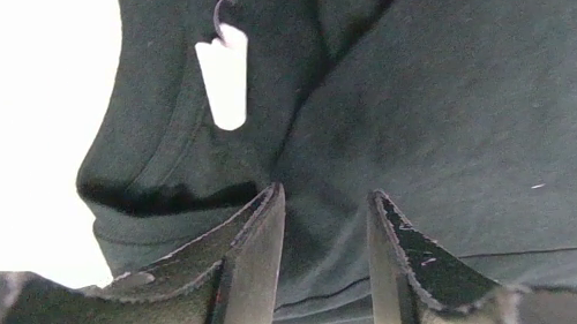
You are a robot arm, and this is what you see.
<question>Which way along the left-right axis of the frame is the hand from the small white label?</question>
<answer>Right</answer>
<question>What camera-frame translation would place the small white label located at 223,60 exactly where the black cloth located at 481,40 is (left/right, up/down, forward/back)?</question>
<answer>76 millimetres right, 7 millimetres up, 7 millimetres forward</answer>
